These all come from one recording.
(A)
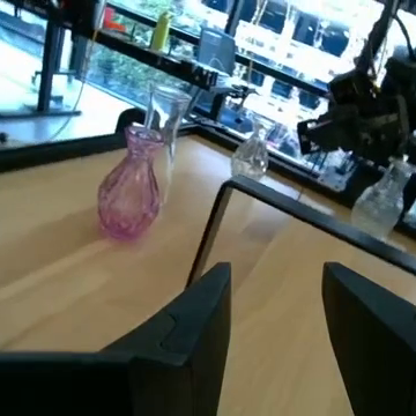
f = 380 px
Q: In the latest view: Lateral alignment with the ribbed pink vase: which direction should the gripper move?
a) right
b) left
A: b)
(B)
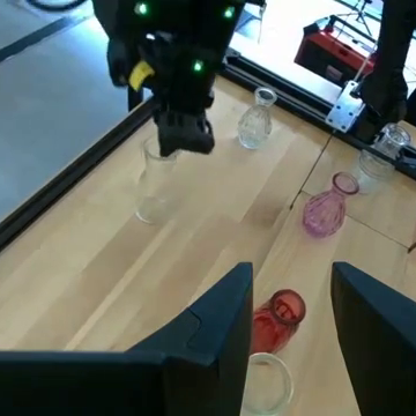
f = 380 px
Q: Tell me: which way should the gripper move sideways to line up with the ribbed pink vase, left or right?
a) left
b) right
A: b)
